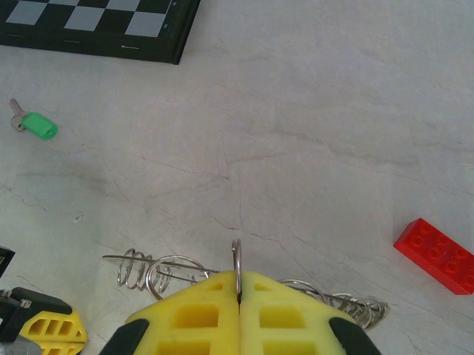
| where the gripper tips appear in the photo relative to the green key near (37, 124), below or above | below |
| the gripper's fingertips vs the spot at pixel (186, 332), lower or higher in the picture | higher |
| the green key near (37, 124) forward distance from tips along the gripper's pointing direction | 26.3cm |
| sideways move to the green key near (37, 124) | left 23.4cm |
